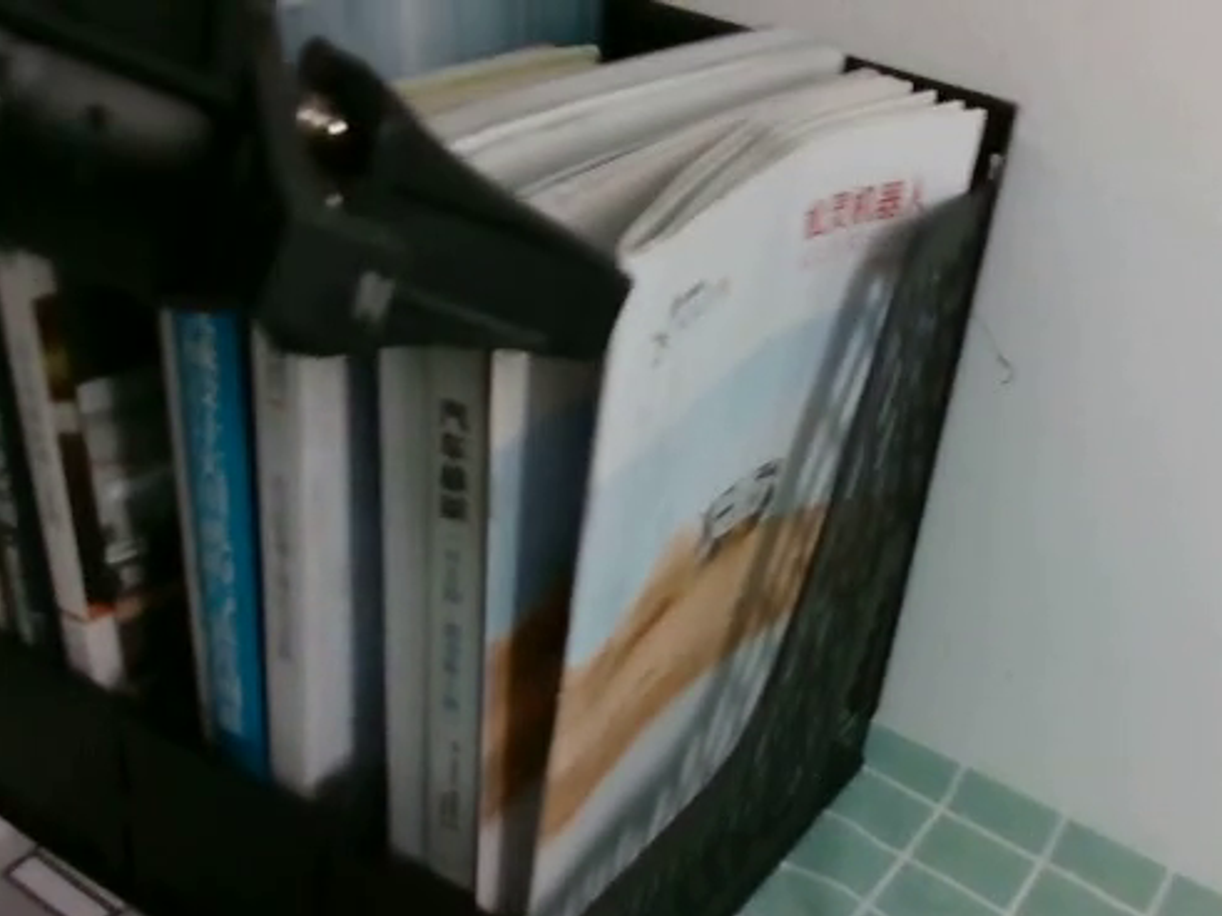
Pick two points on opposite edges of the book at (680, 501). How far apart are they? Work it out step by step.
Physical size ≈ 21.9 cm
Endpoints: (535, 859), (837, 117)
Size in pixels = √((837 − 535)² + (859 − 117)²) = 801 px
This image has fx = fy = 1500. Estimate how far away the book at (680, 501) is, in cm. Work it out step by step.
Depth = focal length × physical size ÷ size in pixels = 1500 × 21.9 ÷ 801 = 41.0 cm
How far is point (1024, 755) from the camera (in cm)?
65.5
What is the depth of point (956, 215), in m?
0.470
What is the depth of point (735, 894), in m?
0.579
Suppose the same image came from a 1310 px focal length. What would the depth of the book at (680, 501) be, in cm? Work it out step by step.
Depth = focal length × physical size ÷ size in pixels = 1310 × 21.9 ÷ 801 = 35.8 cm
